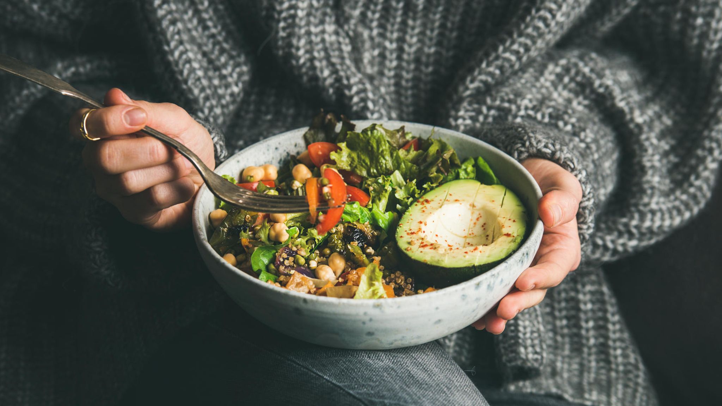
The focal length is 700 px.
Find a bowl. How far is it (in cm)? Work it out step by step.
Pixel: (372, 313)
Endpoints: (213, 273), (533, 256)
Size in pixels = sqrt((533 - 213)**2 + (273 - 256)**2) = 320 px
Actual size ~ 16.0 cm
Depth = focal length * actual size / size in pixels = 700 * 16.0 / 320 = 35.0 cm
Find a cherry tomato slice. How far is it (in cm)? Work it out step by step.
Pixel: (334, 201)
Endpoints: (328, 230), (337, 172)
Size in pixels = sqrt((337 - 328)**2 + (230 - 172)**2) = 59 px
Actual size ~ 3.4 cm
Depth = focal length * actual size / size in pixels = 700 * 3.4 / 59 = 40.3 cm
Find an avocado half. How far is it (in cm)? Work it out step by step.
Pixel: (460, 231)
Endpoints: (400, 251), (522, 206)
Size in pixels = sqrt((522 - 400)**2 + (251 - 206)**2) = 130 px
Actual size ~ 7.4 cm
Depth = focal length * actual size / size in pixels = 700 * 7.4 / 130 = 39.8 cm
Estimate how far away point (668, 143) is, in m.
0.560
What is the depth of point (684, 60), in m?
0.567
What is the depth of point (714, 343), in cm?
51.1
